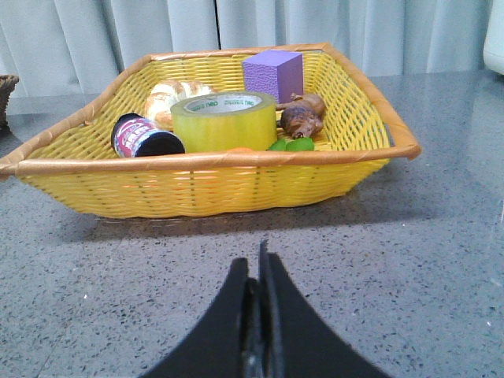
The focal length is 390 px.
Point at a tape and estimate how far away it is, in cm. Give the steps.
Position in the image: (224, 120)
Edges: (173, 123), (276, 120)
Size in the image = √((276 − 173)² + (123 − 120)²) = 103 px
True size ≈ 10.4 cm
Distance from the camera = focal length × true size ÷ size in the image = 390 × 10.4 ÷ 103 = 39.4 cm
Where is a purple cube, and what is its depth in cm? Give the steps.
Position in the image: (274, 74)
Edges: (244, 76), (303, 76)
Size in the image = 303 − 244 = 59 px
True size ≈ 8.1 cm
Distance from the camera = focal length × true size ÷ size in the image = 390 × 8.1 ÷ 59 = 53.5 cm
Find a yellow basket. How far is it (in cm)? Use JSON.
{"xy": [197, 184], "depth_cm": 26.7}
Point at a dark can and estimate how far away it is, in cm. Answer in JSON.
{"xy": [141, 138], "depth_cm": 33.7}
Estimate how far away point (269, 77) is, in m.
0.502
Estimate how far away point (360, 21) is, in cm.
68.9
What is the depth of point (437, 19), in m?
0.664
